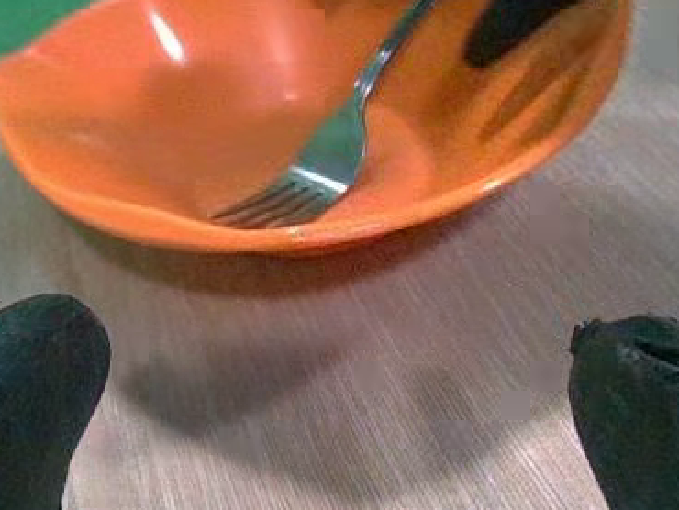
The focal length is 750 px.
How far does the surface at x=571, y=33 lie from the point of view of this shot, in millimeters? Around 220 mm.
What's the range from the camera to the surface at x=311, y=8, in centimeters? Around 29.8 cm.
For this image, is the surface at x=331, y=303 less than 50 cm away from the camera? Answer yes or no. Yes.
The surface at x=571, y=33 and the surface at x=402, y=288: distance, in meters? Around 0.087 m.
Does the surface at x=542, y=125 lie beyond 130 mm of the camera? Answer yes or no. Yes.
